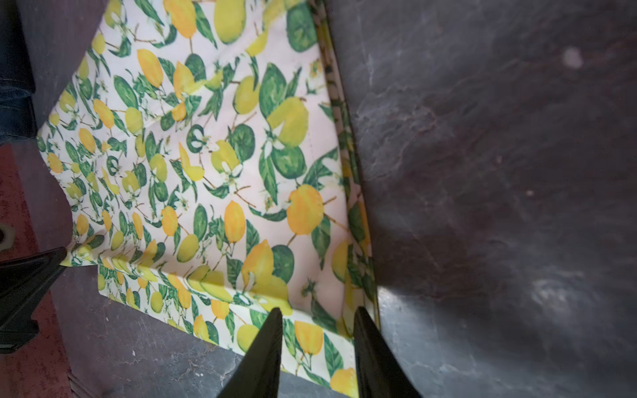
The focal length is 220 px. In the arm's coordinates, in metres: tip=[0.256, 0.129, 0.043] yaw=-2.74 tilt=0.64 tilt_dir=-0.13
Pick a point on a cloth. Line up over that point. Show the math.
Cloth: at (206, 155)
Going straight down, the gripper lands at: (319, 312)
Gap right in the picture: about -0.091 m
Gap up in the picture: about 0.066 m
Picture right, in the arm's axes = (cos(yaw), sin(yaw)) = (cos(-2.74), sin(-2.74)) = (-0.920, -0.391)
Picture up, in the arm's axes = (-sin(yaw), cos(yaw)) = (0.391, -0.920)
Move = gap right * picture right + gap up * picture up = -0.091 * (-0.920, -0.391) + 0.066 * (0.391, -0.920) = (0.110, -0.025) m
Target = tip + move = (0.256, 0.129) + (0.110, -0.025) = (0.366, 0.104) m
Distance to move = sqrt(0.110^2 + (-0.025)^2) = 0.113 m
Lined up to begin with (within 0.02 m)? 0.113 >= 0.02, so no
